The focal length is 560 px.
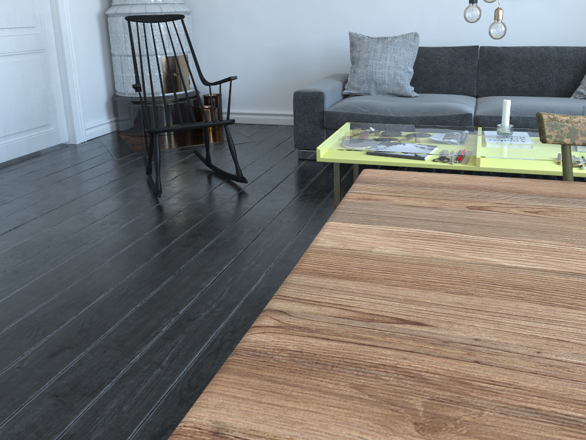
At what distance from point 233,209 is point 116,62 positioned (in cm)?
243

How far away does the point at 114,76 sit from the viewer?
188 inches

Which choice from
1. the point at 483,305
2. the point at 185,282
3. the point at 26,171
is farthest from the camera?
the point at 26,171

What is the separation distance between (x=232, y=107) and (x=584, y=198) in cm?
452

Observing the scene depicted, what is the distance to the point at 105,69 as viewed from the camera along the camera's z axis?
15.6ft

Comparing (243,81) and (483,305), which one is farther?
(243,81)

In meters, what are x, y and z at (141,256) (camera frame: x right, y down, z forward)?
(-0.65, 0.15, 2.43)

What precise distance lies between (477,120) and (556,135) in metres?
2.58

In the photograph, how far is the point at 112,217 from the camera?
2.89m

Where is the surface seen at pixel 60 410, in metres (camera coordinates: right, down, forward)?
(-0.61, 0.50, 1.54)

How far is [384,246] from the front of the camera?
0.71 metres

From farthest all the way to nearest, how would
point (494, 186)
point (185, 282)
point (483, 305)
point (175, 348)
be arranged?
point (185, 282) > point (175, 348) > point (494, 186) > point (483, 305)

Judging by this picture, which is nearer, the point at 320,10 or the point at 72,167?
the point at 72,167

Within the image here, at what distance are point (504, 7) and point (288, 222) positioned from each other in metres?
2.69

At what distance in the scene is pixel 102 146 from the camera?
4.42 meters

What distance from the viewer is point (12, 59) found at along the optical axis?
3.89m

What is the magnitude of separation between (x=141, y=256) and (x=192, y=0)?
3264mm

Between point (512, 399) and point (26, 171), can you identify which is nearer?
point (512, 399)

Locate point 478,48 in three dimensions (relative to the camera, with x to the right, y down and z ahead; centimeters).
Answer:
(136, -125, 396)

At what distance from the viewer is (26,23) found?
3947mm

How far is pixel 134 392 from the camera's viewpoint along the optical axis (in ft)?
5.22

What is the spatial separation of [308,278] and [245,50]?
15.0ft

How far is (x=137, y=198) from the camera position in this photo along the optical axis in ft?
10.4
